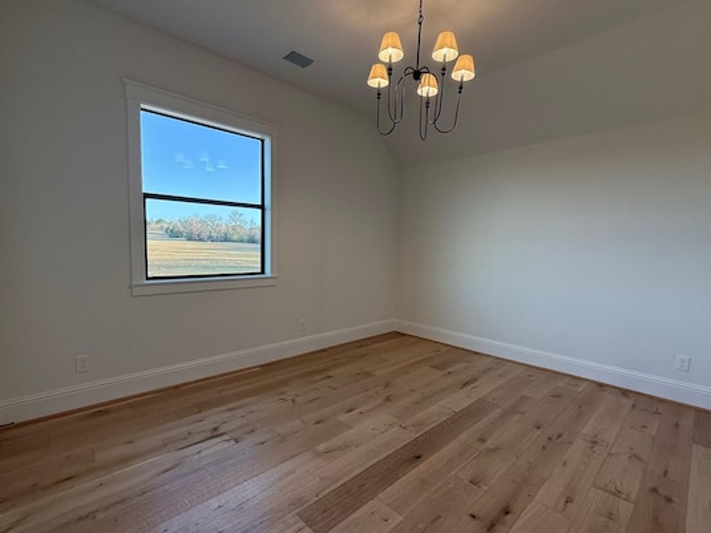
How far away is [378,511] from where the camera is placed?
1.70 meters

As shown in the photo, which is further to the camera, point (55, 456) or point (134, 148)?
point (134, 148)

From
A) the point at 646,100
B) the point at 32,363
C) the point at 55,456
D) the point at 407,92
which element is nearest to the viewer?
the point at 55,456

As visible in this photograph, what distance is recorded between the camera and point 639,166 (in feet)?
10.5

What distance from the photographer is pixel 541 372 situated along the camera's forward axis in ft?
12.0

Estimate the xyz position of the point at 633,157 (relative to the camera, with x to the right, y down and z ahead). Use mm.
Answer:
(2576, -1008, 3226)

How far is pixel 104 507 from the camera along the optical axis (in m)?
1.69

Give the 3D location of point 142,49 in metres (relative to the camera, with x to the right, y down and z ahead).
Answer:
(-1.69, -1.72, 2.80)

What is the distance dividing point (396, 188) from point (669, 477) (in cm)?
414

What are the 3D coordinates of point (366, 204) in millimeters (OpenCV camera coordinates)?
(145, -838, 4703)

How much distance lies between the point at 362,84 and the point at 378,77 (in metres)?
1.60

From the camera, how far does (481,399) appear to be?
2.97 m

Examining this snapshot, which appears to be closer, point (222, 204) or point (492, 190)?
point (222, 204)

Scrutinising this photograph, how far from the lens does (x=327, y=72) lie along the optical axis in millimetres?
3438

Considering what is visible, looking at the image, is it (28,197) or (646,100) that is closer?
(28,197)

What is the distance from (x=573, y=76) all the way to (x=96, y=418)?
4718 mm

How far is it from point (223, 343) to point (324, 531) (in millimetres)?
2206

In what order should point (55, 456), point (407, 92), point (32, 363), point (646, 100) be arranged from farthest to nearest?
point (407, 92)
point (646, 100)
point (32, 363)
point (55, 456)

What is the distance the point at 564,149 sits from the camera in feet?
11.9

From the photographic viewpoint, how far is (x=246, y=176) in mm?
3577

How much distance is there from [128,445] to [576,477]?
271 cm

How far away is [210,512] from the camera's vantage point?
1.68 m

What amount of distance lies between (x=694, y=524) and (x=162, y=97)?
4.35 m
